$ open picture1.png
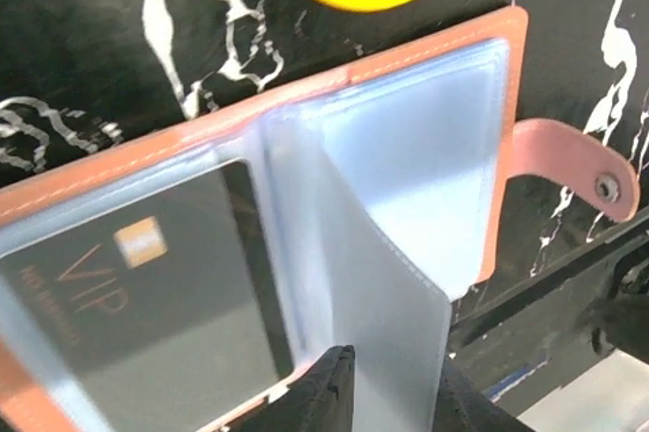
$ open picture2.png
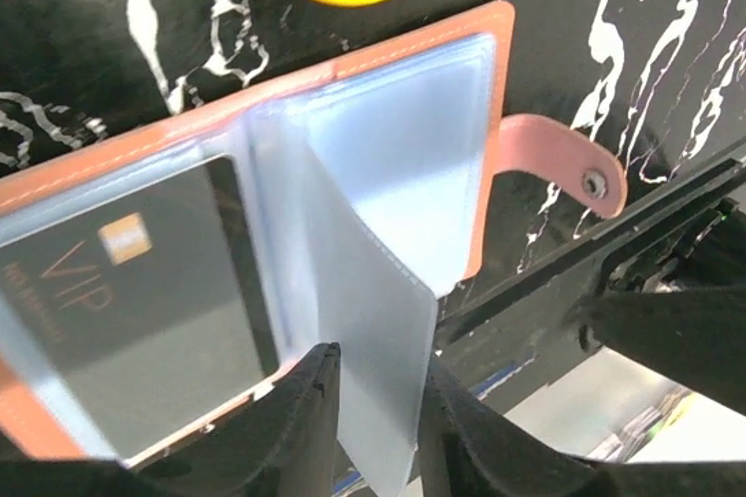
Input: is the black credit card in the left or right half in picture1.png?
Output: left
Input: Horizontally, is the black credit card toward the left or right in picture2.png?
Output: left
